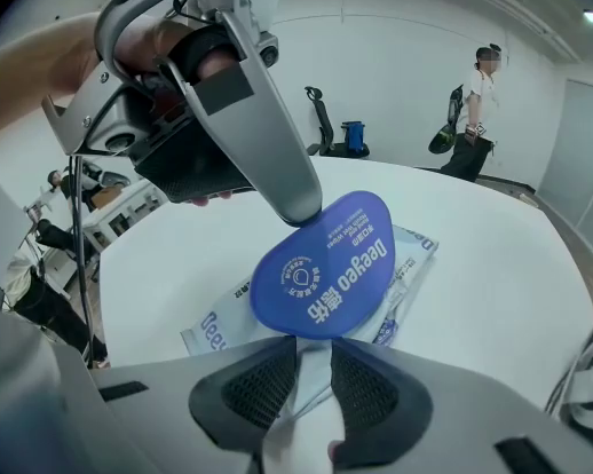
Estimate the distance from the camera to the surface at <176, 251>. -> 0.26 meters
For this image, is the surface at <396, 336> less than 0.2 meters away from the camera? -> yes
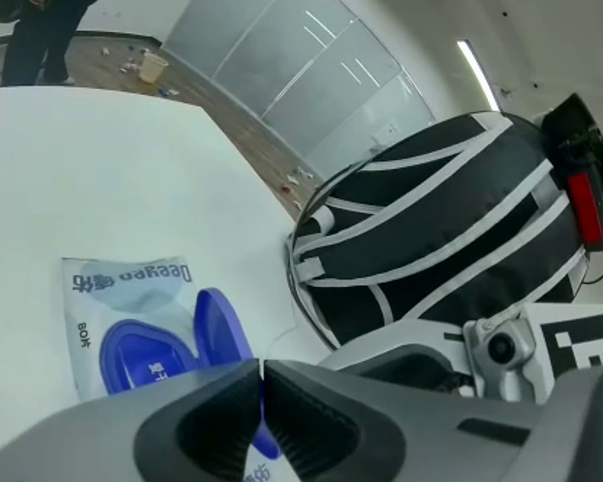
Estimate the distance from the camera to the surface at <442, 152>. -> 0.24 meters
For this image, is the surface at <389, 117> less than 1.7 meters away from the camera? -> no
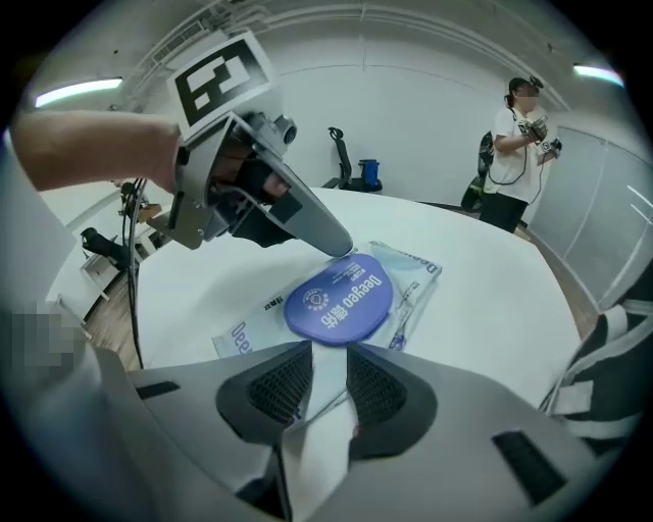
Estimate the distance from the camera to the surface at <378, 334>. -> 0.12 meters
For this image, is the surface at <369, 284> less than 0.07 meters away from the camera? -> no
